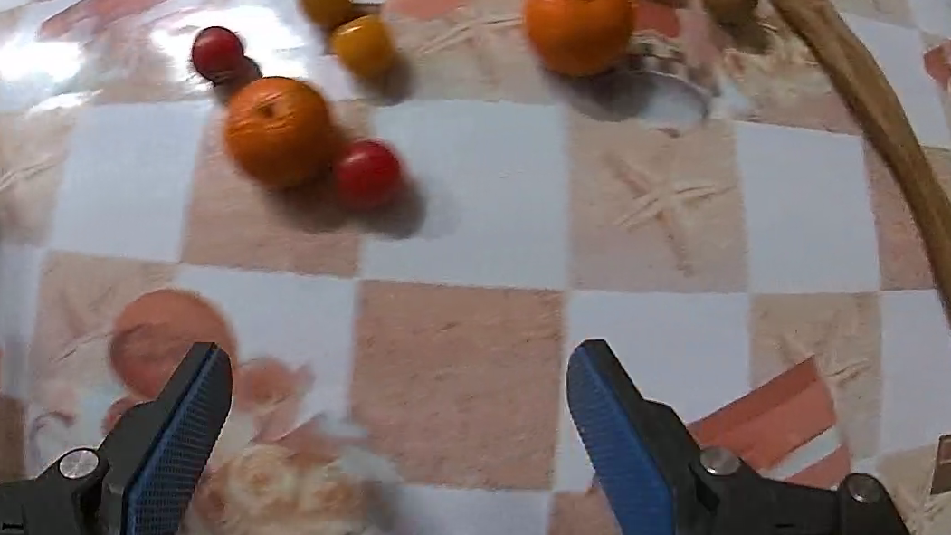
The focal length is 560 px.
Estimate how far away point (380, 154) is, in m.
0.169
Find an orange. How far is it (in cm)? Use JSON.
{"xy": [574, 12], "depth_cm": 16.3}
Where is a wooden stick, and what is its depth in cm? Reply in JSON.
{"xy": [805, 7], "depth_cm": 17.3}
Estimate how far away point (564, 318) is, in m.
0.165
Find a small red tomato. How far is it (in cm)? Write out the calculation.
Pixel: (367, 171)
Edges: (368, 140), (368, 209)
Size in the image = 209 - 140 = 69 px
Actual size ≈ 2.1 cm
Depth = focal length × actual size / size in the image = 560 × 2.1 / 69 = 17.0 cm
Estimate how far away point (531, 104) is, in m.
0.187
